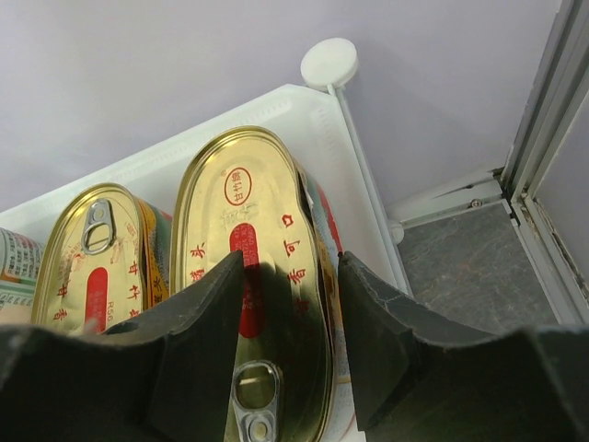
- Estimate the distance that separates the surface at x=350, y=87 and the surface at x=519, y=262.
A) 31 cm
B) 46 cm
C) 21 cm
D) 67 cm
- A
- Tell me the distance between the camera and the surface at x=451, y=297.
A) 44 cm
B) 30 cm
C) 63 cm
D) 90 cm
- A
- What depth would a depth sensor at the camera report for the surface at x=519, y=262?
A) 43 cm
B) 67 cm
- A
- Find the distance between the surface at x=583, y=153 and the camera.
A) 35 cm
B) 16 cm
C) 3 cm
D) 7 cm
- A
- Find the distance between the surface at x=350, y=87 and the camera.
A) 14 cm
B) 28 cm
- B
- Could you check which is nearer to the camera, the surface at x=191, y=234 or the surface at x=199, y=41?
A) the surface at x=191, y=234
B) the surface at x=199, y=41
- A
